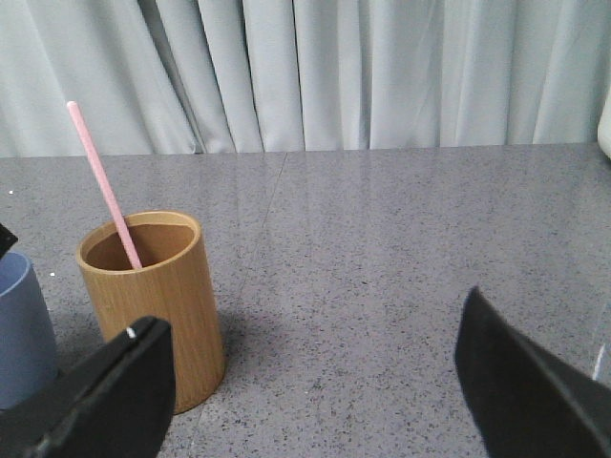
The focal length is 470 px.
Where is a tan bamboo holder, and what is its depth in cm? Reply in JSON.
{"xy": [170, 290], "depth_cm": 30.2}
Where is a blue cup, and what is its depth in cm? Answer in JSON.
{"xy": [29, 347], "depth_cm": 34.6}
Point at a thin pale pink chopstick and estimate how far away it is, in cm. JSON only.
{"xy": [73, 107], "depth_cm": 33.8}
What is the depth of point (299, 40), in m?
0.704
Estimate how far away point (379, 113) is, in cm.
75.3
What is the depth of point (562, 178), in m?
0.644
